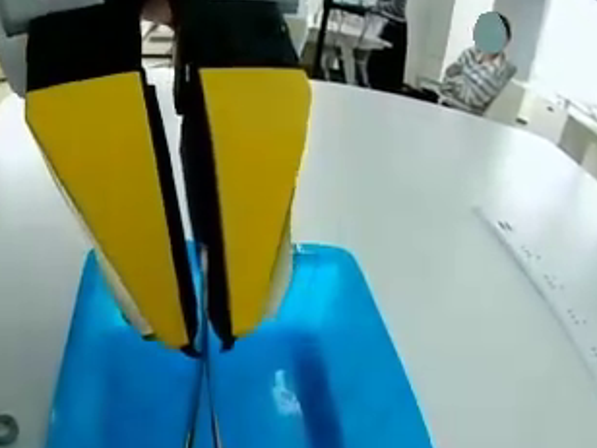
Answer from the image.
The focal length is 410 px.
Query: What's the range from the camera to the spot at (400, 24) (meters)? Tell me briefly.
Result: Seen from the camera, the spot at (400, 24) lies at a depth of 2.15 m.
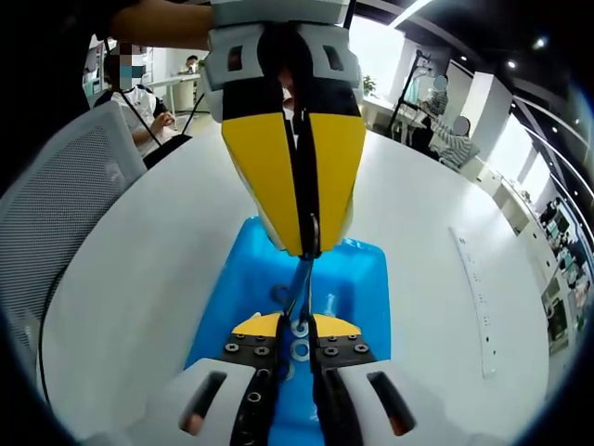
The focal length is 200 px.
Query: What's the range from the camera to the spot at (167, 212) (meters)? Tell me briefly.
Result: Seen from the camera, the spot at (167, 212) lies at a depth of 0.21 m.
